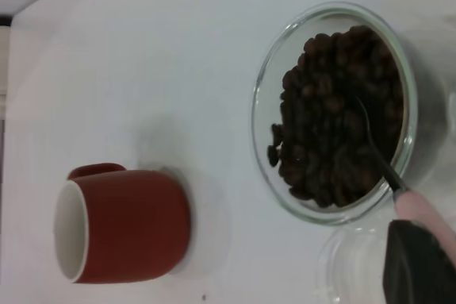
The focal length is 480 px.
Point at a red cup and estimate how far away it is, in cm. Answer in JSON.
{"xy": [122, 221], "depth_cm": 36.1}
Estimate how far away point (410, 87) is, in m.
0.170
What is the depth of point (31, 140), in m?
0.771
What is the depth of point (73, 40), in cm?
64.1
